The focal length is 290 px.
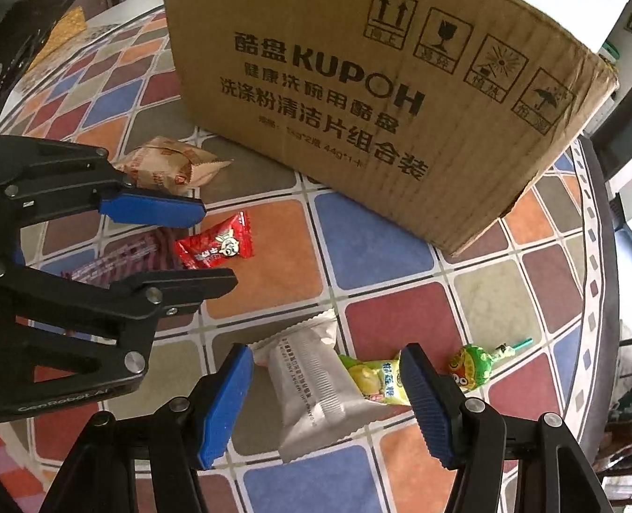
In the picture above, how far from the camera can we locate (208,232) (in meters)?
0.145

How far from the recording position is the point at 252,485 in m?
0.110

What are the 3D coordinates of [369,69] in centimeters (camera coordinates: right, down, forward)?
(2.1, -7.7, 10.0)

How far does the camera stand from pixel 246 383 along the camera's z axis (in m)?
0.101

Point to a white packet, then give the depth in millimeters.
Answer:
[313,392], 103 millimeters

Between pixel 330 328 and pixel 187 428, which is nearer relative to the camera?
pixel 187 428

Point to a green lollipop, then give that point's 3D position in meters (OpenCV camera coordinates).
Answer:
(475, 367), at (0.081, 0.056, 0.123)

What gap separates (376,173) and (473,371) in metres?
0.117

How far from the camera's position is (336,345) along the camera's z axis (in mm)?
147

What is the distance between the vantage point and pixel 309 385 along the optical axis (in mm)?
106

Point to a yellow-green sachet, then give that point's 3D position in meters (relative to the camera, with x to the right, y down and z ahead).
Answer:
(376, 381), at (0.029, 0.059, 0.125)

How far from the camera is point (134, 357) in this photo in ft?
0.235

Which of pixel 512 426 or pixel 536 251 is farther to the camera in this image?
pixel 536 251

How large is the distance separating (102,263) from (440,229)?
20.6cm

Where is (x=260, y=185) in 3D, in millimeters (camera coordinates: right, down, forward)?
(-37, -47, 185)

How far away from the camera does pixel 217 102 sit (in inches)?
6.50

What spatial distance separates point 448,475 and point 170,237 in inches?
8.51

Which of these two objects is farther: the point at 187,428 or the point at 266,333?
the point at 266,333

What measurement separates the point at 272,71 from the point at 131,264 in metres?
0.133

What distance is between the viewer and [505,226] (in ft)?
0.630
